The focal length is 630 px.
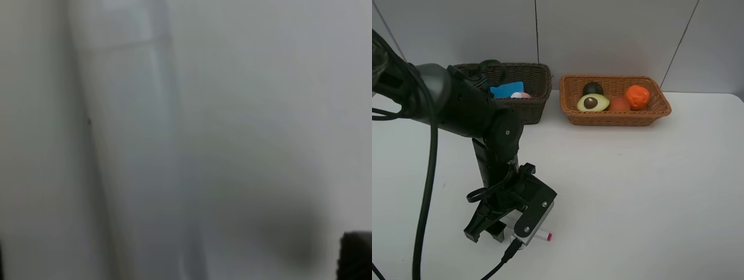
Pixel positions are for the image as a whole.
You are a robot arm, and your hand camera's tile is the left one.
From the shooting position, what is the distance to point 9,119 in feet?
0.405

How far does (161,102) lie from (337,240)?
53 millimetres

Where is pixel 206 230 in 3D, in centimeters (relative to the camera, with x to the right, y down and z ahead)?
(0.4, 1.9, 13.7)

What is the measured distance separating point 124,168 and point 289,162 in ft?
0.116

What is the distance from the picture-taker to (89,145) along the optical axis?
129mm

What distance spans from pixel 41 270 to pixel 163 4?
0.209 feet

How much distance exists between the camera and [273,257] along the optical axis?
0.143m

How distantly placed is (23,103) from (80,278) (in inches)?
1.68

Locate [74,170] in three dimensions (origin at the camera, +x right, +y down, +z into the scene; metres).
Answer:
(-0.023, 0.006, 0.130)

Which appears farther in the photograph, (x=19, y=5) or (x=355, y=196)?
(x=355, y=196)

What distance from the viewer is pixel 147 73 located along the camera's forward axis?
121 millimetres

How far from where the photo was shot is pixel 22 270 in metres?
0.138

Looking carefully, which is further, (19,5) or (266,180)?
(266,180)

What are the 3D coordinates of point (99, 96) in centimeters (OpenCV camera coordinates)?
(-1.7, -0.8, 12.2)

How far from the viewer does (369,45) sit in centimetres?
13.0

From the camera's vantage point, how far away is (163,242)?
13.5cm

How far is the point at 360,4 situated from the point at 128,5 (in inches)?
1.80

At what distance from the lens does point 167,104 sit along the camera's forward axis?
12.5cm

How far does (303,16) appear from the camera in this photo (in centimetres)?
12.5

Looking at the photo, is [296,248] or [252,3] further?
[296,248]

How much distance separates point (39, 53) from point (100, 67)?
0.47 inches
